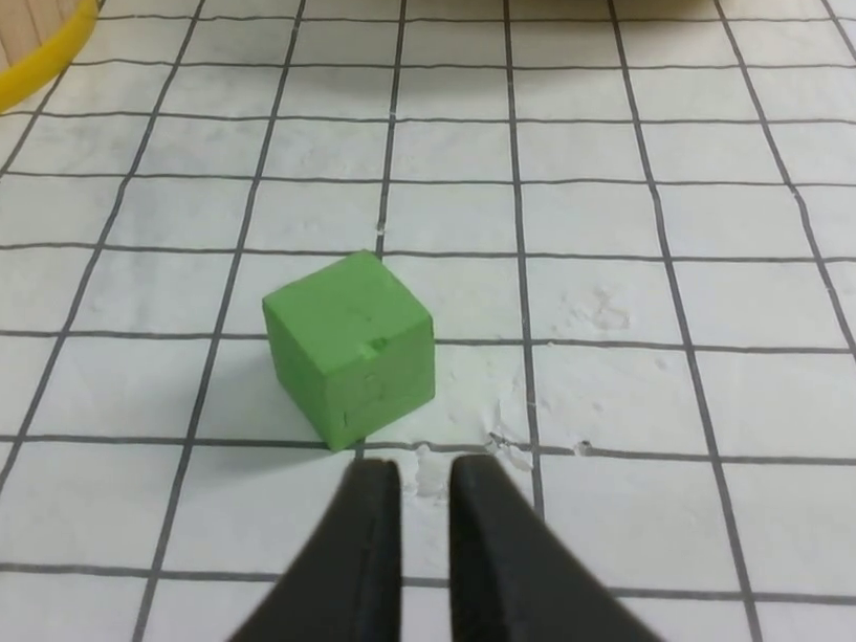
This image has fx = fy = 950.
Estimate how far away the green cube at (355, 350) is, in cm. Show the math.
Real span ≈ 4.7 cm
Endpoints: (311, 273), (396, 420)
Span in pixels = sqrt((396 - 311)^2 + (420 - 273)^2) = 170 px
Depth = focal length * real span / span in pixels = 950 * 4.7 / 170 = 26.3 cm
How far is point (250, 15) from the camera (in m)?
0.438
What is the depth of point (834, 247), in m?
0.313
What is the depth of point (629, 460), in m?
0.255
